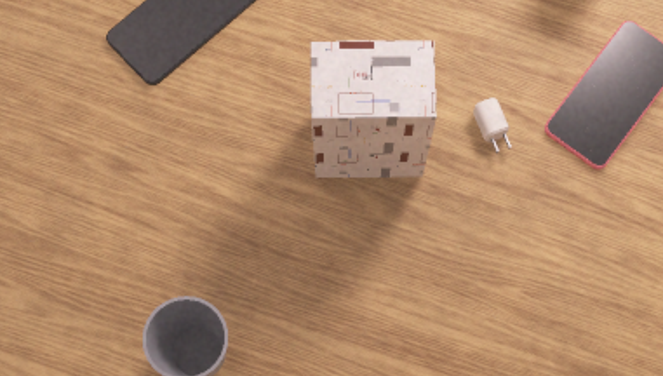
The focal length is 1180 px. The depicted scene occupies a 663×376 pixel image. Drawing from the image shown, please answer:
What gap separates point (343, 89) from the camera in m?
0.982

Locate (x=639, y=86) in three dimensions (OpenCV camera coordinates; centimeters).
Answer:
(30.4, -10.1, 115.8)

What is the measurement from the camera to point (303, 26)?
1.187 meters

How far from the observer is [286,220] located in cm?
113.3

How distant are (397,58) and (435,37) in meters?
0.204

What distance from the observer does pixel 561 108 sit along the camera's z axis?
1152 mm

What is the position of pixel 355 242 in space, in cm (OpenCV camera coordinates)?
(2.3, 5.2, 112.6)

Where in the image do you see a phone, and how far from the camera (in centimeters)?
(183, 14), 118.2 centimeters

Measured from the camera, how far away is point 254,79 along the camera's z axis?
46.14 inches

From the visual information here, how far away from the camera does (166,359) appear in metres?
1.063

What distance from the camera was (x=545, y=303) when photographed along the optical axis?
1.108m

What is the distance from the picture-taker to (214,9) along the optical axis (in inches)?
46.59

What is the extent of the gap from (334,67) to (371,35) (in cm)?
20.6
